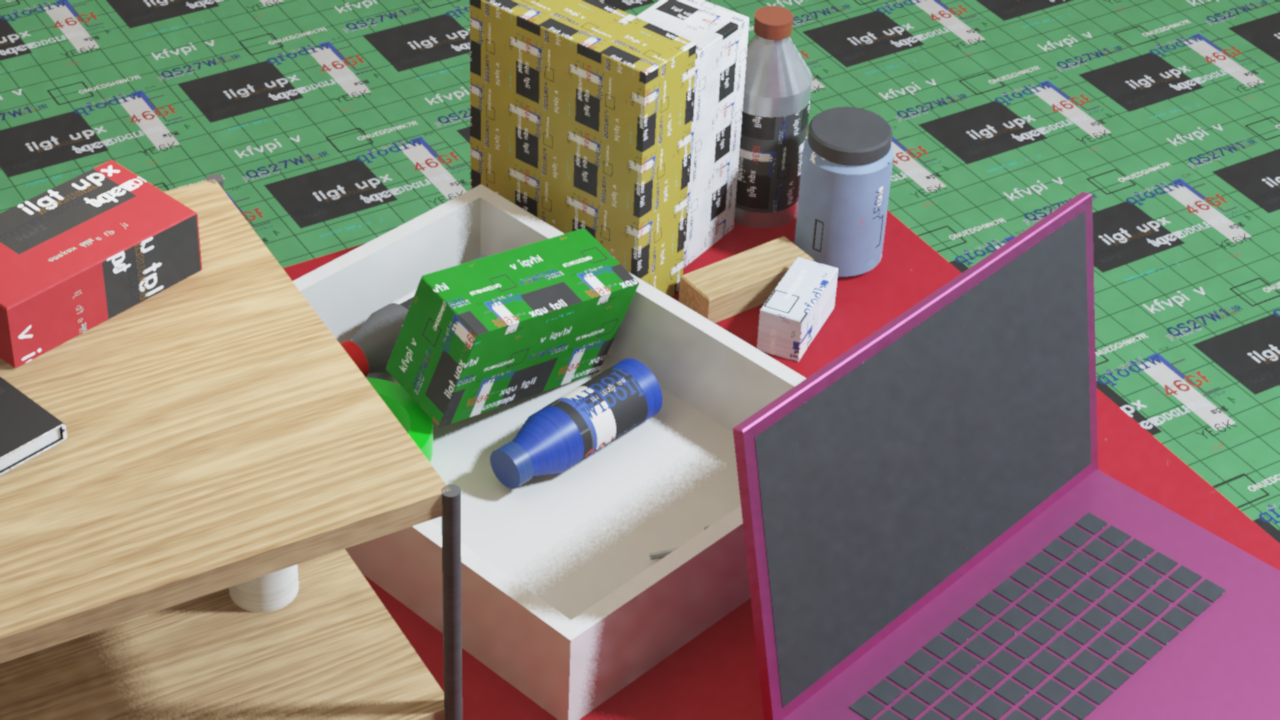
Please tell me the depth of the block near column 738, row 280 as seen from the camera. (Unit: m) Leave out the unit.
1.90

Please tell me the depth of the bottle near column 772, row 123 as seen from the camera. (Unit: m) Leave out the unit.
1.94

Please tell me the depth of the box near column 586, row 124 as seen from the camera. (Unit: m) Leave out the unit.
1.83

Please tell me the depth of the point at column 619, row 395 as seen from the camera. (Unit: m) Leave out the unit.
1.76

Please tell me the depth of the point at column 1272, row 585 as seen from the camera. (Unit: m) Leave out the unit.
1.67

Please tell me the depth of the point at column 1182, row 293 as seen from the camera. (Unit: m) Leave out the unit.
3.58

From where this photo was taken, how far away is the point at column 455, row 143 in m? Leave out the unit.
3.82

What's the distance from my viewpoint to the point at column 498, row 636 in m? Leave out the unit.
1.58

